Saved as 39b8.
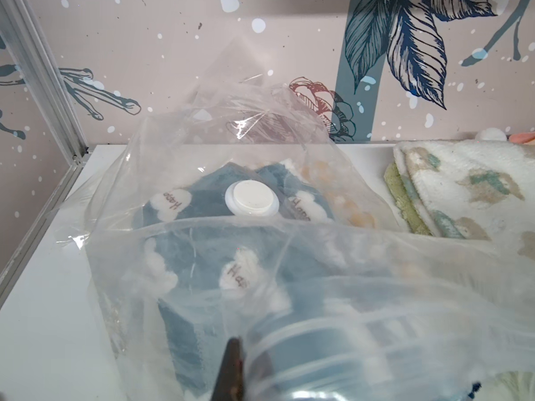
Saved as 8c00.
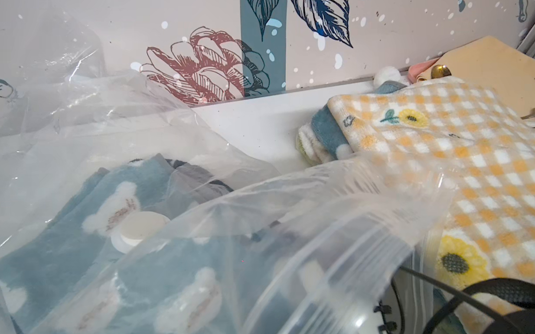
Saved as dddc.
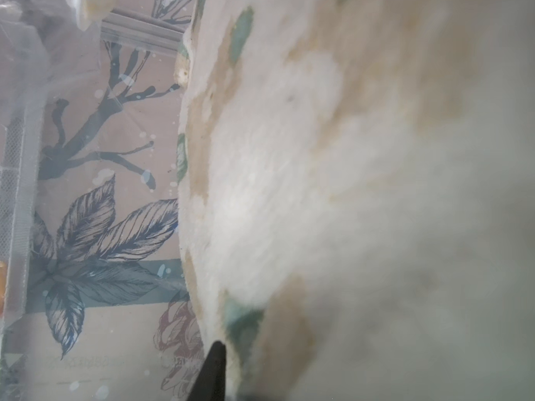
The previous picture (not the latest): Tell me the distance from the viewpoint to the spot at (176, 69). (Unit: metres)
0.532 metres.
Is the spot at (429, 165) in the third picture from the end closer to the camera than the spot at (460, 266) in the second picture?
No.
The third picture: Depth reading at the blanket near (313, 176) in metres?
0.058 metres.
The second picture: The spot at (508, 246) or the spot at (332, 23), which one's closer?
The spot at (508, 246).
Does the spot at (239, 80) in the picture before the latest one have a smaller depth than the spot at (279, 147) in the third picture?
No.
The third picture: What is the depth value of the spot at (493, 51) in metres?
0.038 metres.
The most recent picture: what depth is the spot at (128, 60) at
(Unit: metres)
0.554 metres.
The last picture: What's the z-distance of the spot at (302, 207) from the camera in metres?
0.061 metres.
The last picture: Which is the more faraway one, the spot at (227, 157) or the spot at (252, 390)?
The spot at (227, 157).
